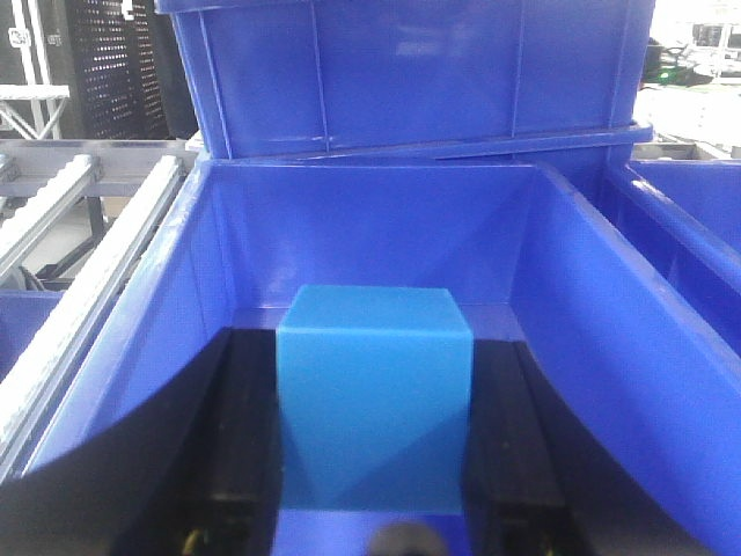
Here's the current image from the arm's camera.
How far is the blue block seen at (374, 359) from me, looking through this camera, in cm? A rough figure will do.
approx. 10 centimetres

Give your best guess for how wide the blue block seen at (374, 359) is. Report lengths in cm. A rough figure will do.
approx. 3 centimetres

